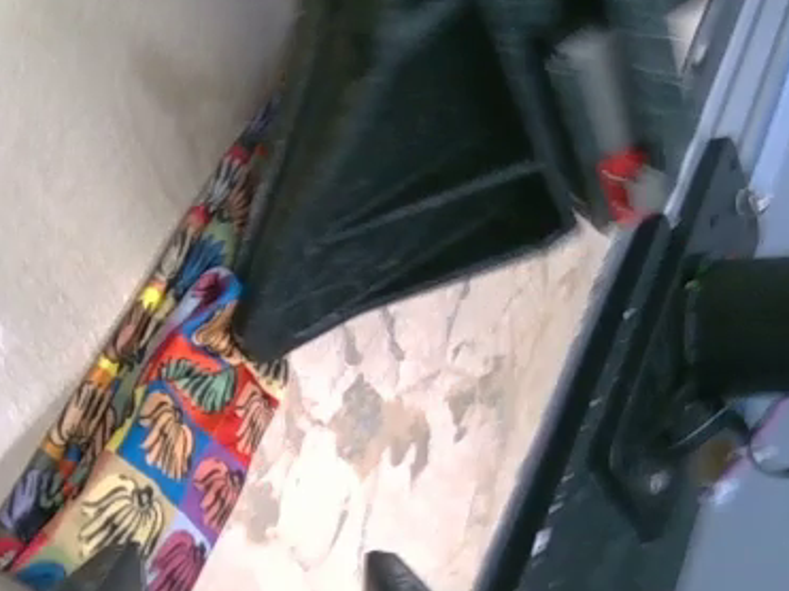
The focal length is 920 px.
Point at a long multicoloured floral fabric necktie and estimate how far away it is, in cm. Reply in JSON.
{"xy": [137, 468], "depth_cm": 18.4}
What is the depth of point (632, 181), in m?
0.181
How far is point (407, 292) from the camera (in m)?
0.206
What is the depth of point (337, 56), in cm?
17.1
